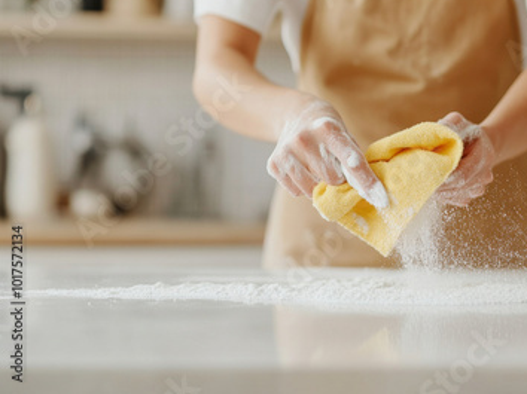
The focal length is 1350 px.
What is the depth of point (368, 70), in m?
1.935
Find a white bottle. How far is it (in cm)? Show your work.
Pixel: (30, 167)
Edge pixels: (29, 97), (32, 219)
Apparent span = √((32 - 29)² + (219 - 97)²) = 122 px
Real span ≈ 27.4 cm
Depth = focal length · real span / apparent span = 1350 · 27.4 / 122 = 303.2 cm
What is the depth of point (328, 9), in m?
1.973
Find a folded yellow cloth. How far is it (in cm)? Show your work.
Pixel: (401, 180)
Edge pixels: (344, 226), (454, 133)
Apparent span = √((454 - 344)² + (226 - 133)²) = 144 px
Real span ≈ 15.8 cm
Depth = focal length · real span / apparent span = 1350 · 15.8 / 144 = 148.1 cm
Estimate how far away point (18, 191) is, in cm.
302.5
